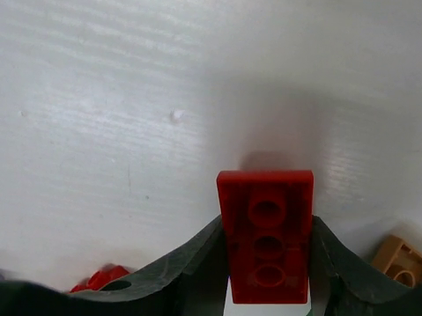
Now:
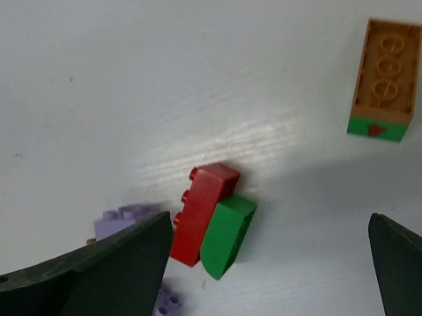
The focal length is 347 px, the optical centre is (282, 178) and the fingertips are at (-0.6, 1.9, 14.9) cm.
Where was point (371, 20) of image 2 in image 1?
[404, 244]
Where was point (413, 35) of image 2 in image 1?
out of view
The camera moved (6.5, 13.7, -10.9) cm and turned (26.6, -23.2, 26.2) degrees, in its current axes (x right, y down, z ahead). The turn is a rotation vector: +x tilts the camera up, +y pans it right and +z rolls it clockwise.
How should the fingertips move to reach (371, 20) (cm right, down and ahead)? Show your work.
Same point in image 1: (404, 244)
Lens distortion: small
Corrected for the turn = (404, 244) rotated by (-26.6, 23.2, -26.2) degrees = (733, 347)
Parallax in x = 733 - 371 = 362 px
Pixels from centre = 733 - 282 = 451 px
Depth = (focal length * move right - pixels from centre * move ahead) / parallax = (347 * 6.5 - 451 * (-10.9)) / 362 = (2255.5 - (-4915.9)) / 362 = 7171.4 / 362 = 19.8 cm
Right of the camera = (x - centre x) * depth / focal length = (371 - 282) * 19.8 / 347 = 5.1 cm
Down from the camera = (y - centre y) * depth / focal length = (20 - 178) * 19.8 / 347 = -9.0 cm
From the fingertips = (right, down, depth) - fingertips = (5.1, -9.0, 19.8) - (-0.6, 1.9, 14.9) = (5.7, -10.9, 4.9) cm
Would the fingertips close on that exact spot? no
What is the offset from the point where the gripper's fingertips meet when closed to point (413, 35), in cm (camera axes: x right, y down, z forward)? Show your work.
Same point in image 1: out of view, so can't triangulate
Depth: about 19.9 cm
Right of the camera = (x - centre x) * depth / focal length = (413 - 282) * 19.9 / 347 = 7.5 cm
Down from the camera = (y - centre y) * depth / focal length = (35 - 178) * 19.9 / 347 = -8.2 cm
From the fingertips = (right, down, depth) - fingertips = (7.5, -8.2, 19.9) - (-0.6, 1.9, 14.9) = (8.1, -10.1, 5.0) cm
Would the fingertips close on that exact spot? no
